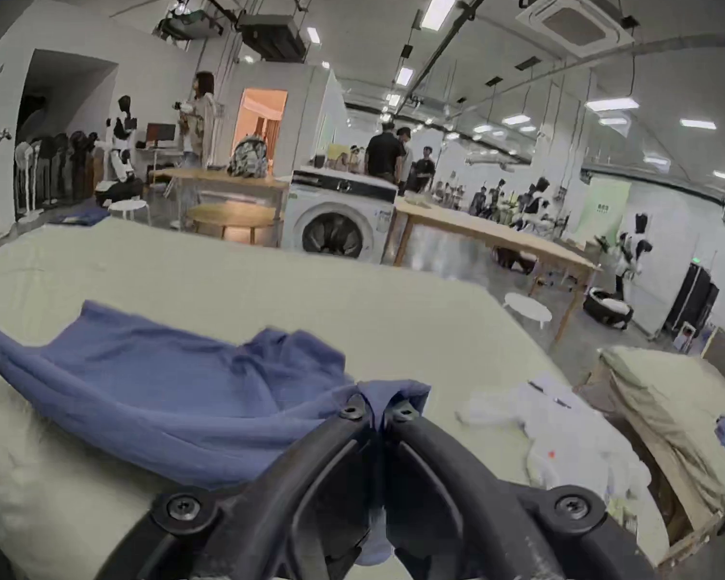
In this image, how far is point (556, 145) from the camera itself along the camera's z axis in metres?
4.664

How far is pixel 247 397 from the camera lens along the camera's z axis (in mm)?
385

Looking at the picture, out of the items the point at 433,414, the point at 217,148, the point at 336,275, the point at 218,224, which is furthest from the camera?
the point at 217,148

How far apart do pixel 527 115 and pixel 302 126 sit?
6.019 m

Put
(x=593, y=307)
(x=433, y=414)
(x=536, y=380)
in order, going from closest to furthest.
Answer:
(x=433, y=414)
(x=536, y=380)
(x=593, y=307)

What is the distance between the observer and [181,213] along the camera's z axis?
5.454 feet

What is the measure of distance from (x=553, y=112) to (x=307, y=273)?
23.563 ft

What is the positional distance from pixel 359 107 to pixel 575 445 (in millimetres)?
8876

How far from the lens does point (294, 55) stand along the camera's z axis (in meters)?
4.362

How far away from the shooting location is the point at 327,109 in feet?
18.924

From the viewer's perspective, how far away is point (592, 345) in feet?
6.843

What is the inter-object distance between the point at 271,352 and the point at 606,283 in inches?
177.91

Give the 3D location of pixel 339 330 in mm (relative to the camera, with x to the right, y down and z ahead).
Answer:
(-52, 90, 609)

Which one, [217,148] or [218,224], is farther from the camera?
[217,148]

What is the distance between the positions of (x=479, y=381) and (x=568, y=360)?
1917 millimetres

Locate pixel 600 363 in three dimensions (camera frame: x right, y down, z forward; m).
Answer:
(1.272, 0.415, 1.064)

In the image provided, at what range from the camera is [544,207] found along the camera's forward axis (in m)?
3.357

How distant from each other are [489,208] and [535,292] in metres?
3.682

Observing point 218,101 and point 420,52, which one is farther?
point 420,52

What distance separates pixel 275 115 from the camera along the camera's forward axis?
5.447 meters

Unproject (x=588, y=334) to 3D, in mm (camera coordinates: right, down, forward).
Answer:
(2458, 526, 2293)

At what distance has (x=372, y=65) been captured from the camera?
6440mm

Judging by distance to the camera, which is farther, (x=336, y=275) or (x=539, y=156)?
(x=539, y=156)
